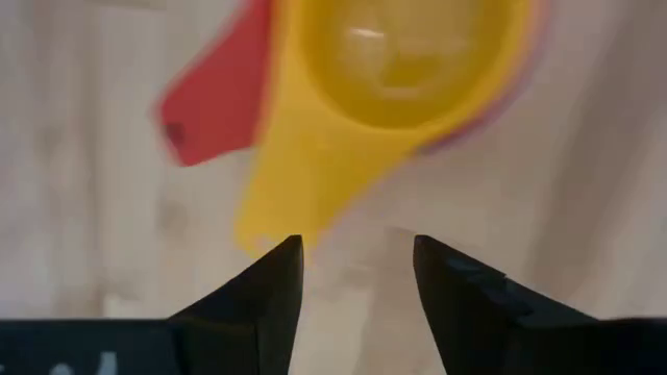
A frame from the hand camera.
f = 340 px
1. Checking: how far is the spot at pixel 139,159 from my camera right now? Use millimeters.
About 201 millimetres.
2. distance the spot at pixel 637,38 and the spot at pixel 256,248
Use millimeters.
About 196 millimetres.
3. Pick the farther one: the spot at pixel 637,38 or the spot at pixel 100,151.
The spot at pixel 100,151.
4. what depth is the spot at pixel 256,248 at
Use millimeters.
About 196 millimetres.
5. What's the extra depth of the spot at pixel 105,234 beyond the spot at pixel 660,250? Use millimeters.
About 81 millimetres.
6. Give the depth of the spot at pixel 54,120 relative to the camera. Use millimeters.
About 210 millimetres.
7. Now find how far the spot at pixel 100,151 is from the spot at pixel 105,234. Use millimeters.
About 57 millimetres.
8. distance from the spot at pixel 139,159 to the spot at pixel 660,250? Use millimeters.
About 267 millimetres.
